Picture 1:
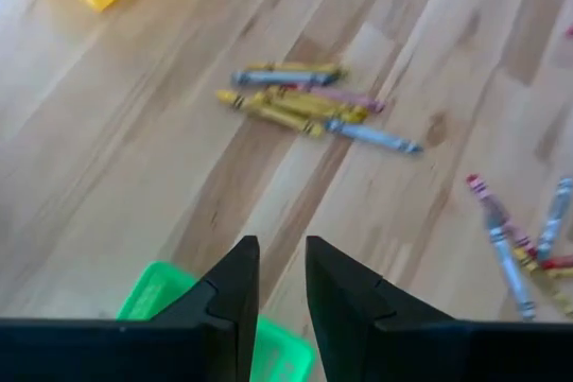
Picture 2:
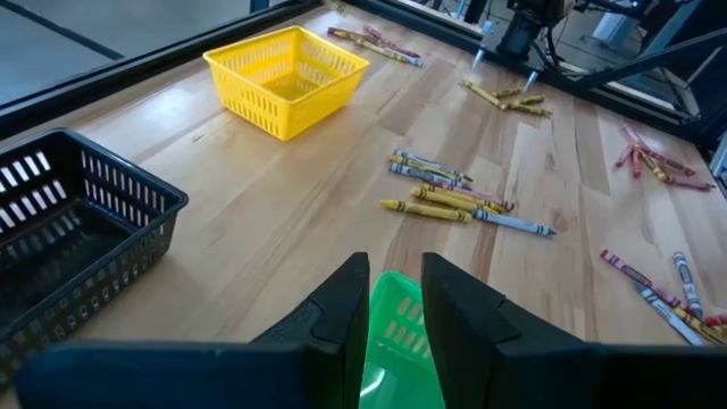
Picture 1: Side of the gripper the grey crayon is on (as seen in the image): right
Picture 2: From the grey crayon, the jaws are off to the left as seen in the photo.
